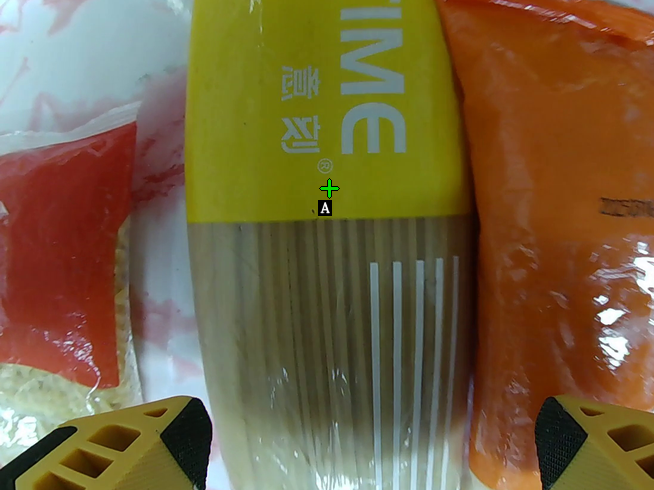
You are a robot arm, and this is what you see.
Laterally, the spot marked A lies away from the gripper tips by 0.3 cm to the left.
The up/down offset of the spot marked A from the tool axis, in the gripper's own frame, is 4.8 cm up.
